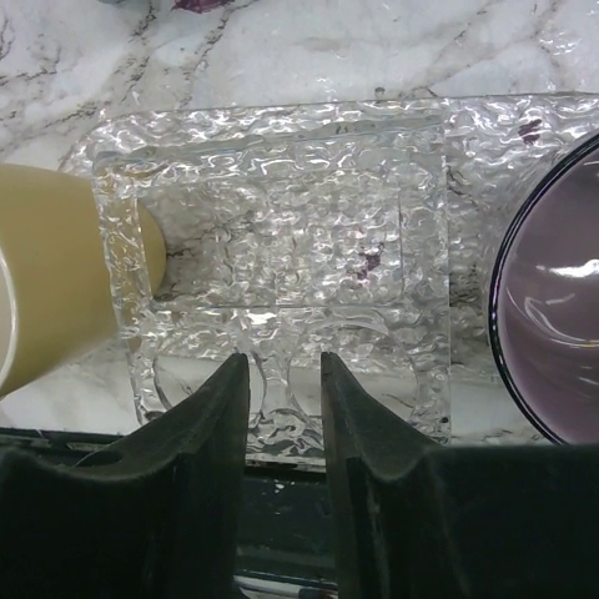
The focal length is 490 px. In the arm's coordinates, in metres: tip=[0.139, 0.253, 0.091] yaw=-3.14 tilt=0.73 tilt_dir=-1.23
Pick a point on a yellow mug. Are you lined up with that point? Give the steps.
Yellow mug: pixel (10, 292)
Where the gripper would land if it went straight down: (342, 314)
Offset right in the image ≈ -0.070 m
Offset up in the image ≈ 0.026 m
Image right, in the arm's axes = (cos(yaw), sin(yaw)) = (cos(-3.14), sin(-3.14)) = (-1.000, -0.002)
Image up, in the arm's axes = (-sin(yaw), cos(yaw)) = (0.002, -1.000)
Move = offset right × image right + offset up × image up = -0.070 × (-1.000, -0.002) + 0.026 × (0.002, -1.000) = (0.070, -0.026) m
Target = tip + move = (0.139, 0.253) + (0.070, -0.026) = (0.209, 0.227) m
Distance to move = √(0.070² + (-0.026)²) = 0.075 m
Lined up (within 0.02 m)? 0.075 ≥ 0.02, so no
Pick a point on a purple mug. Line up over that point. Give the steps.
Purple mug: pixel (593, 293)
Where the gripper would land if it went straight down: (342, 314)
Offset right in the image ≈ 0.099 m
Offset up in the image ≈ 0.014 m
Image right, in the arm's axes = (cos(yaw), sin(yaw)) = (cos(-3.14), sin(-3.14)) = (-1.000, -0.002)
Image up, in the arm's axes = (-sin(yaw), cos(yaw)) = (0.002, -1.000)
Move = offset right × image right + offset up × image up = 0.099 × (-1.000, -0.002) + 0.014 × (0.002, -1.000) = (-0.099, -0.014) m
Target = tip + move = (0.139, 0.253) + (-0.099, -0.014) = (0.040, 0.239) m
Distance to move = √((-0.099)² + (-0.014)²) = 0.100 m
Already lined up (within 0.02 m)? 0.100 ≥ 0.02, so no
